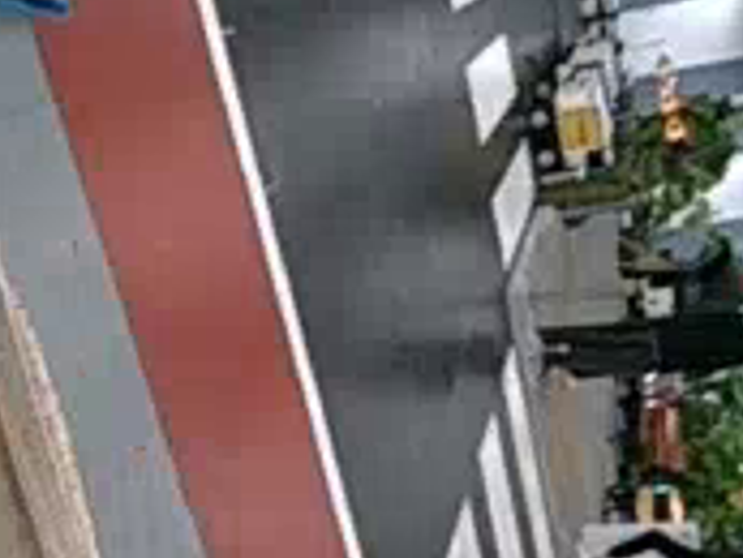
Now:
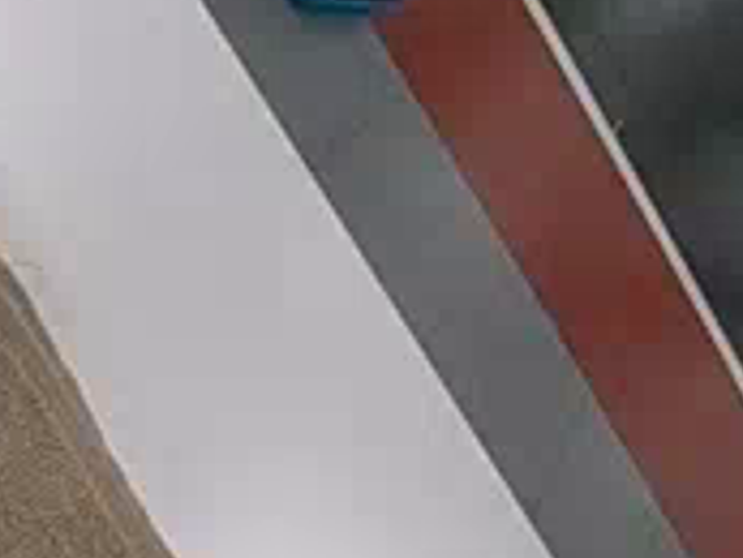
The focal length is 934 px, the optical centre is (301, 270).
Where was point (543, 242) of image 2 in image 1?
[154, 279]
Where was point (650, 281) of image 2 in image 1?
[258, 337]
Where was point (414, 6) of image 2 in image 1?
[81, 22]
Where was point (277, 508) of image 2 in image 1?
out of view
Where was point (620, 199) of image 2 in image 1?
[251, 255]
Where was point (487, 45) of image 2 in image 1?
[155, 78]
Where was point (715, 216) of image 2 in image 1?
[343, 290]
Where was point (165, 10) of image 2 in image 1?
out of view
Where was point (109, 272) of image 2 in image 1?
out of view
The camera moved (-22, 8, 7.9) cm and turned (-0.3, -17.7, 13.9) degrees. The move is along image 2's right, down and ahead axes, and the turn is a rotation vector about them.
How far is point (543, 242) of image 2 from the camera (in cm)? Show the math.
Same point in image 1: (154, 279)
Lens distortion: small
With the camera's turn undone = (154, 279) rotated by (0.3, 17.7, -13.9) degrees = (448, 274)
Disparity in x = 448 - 543 = -95 px
Pixels from centre = 448 - 301 = 147 px
Depth = (focal length * move right - pixels from centre * move ahead) / disparity = (934 * (-22) - 147 * 7.9) / (-95) = (-20548 - 1161.3) / (-95) = -21709.3 / (-95) = 228.5 cm
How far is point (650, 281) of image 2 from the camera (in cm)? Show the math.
Same point in image 1: (258, 337)
Lens distortion: small
With the camera's turn undone = (258, 337) rotated by (0.3, 17.7, -13.9) degrees = (567, 307)
Disparity in x = 567 - 650 = -83 px
Pixels from centre = 567 - 301 = 266 px
Depth = (focal length * move right - pixels from centre * move ahead) / disparity = (934 * (-22) - 266 * 7.9) / (-83) = (-20548 - 2101.4) / (-83) = -22649.4 / (-83) = 272.9 cm
